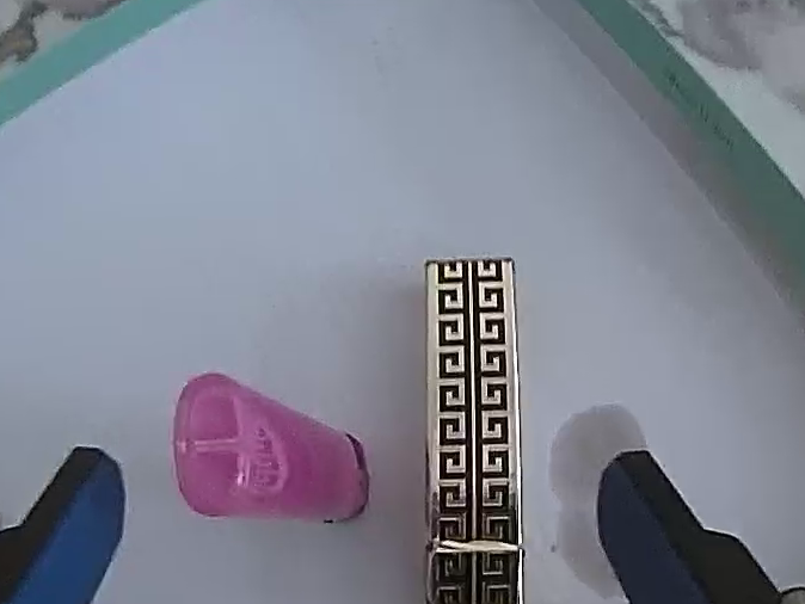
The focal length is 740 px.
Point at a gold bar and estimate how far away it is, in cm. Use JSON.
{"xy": [475, 550], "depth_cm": 14.0}
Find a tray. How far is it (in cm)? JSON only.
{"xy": [231, 173], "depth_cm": 20.2}
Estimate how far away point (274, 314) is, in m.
0.184
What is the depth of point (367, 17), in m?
0.214
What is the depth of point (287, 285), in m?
0.187
